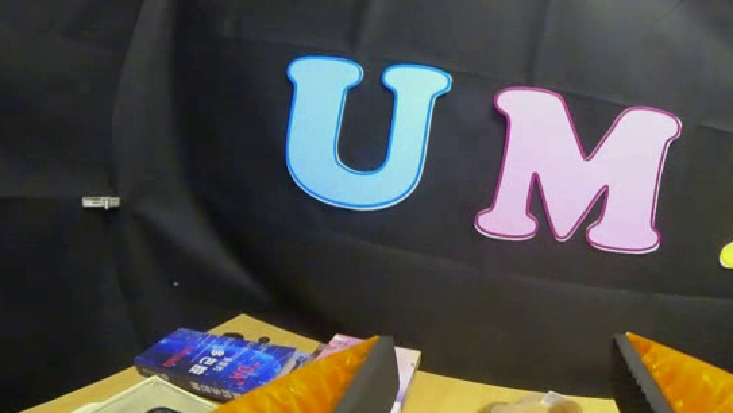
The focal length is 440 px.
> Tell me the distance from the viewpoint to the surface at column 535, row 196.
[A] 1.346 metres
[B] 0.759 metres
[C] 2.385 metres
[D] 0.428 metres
B
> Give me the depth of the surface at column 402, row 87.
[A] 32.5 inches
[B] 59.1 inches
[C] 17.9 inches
A
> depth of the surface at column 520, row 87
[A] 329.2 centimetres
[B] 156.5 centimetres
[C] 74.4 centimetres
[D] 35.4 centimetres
C
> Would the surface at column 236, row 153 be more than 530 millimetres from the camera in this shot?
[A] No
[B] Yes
B
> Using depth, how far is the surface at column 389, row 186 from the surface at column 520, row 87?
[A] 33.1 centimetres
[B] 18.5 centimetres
A
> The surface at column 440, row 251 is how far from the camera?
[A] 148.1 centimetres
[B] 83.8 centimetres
B
